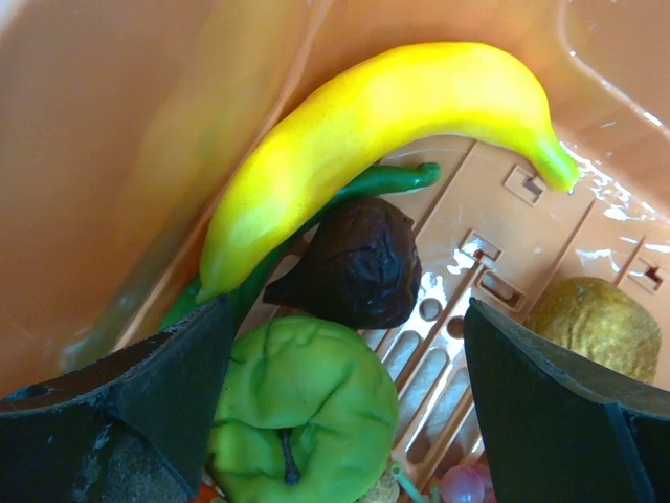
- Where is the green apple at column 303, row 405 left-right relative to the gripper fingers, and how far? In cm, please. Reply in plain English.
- 1.4 cm to the left, more or less.
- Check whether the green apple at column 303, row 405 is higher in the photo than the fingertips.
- No.
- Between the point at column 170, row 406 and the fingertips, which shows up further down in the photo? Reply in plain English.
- The point at column 170, row 406 is further down in the photo.
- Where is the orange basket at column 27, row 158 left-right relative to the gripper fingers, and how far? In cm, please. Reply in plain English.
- 7.6 cm to the left, more or less.
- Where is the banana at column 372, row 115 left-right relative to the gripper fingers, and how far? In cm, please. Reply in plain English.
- 0.9 cm to the right, more or less.
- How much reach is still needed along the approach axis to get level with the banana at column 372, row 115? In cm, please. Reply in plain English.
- Approx. 6.8 cm.
